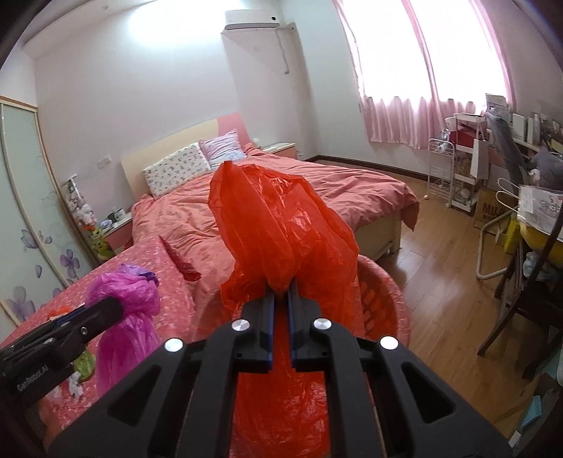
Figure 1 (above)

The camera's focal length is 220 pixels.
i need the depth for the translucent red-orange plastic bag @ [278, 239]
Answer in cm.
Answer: 11
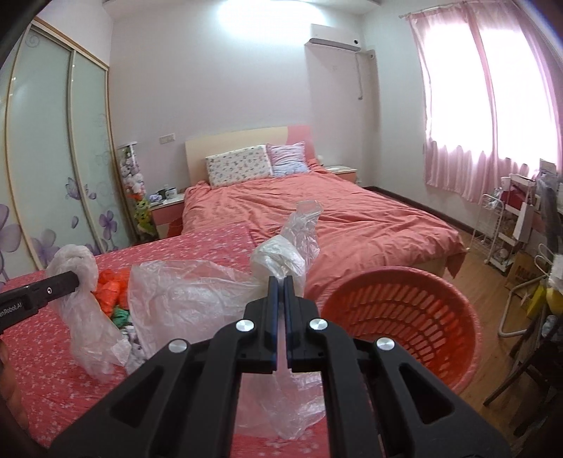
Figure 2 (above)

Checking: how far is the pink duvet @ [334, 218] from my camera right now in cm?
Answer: 121
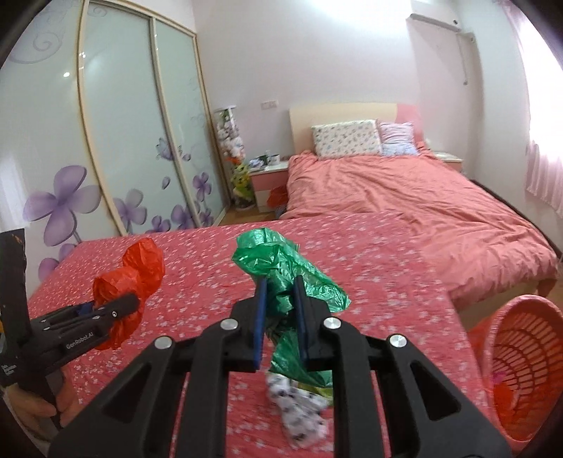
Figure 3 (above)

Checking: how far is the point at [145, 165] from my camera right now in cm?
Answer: 124
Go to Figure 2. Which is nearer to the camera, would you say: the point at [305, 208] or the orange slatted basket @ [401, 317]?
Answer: point at [305, 208]
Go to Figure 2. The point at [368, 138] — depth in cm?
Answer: 283
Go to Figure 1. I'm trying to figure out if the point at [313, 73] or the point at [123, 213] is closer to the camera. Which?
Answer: point at [123, 213]
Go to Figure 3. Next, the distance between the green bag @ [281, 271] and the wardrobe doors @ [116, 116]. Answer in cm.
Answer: 146
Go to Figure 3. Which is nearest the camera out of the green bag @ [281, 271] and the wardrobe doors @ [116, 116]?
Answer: green bag
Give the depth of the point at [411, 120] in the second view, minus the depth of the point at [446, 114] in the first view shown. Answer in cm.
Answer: 82
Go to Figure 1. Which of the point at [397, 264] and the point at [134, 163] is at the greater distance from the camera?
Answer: point at [134, 163]
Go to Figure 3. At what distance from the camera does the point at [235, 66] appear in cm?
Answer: 184
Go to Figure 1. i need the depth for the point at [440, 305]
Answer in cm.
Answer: 84
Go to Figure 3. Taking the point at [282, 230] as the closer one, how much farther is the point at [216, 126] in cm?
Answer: 170
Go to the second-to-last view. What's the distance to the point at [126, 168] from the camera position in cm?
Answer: 183
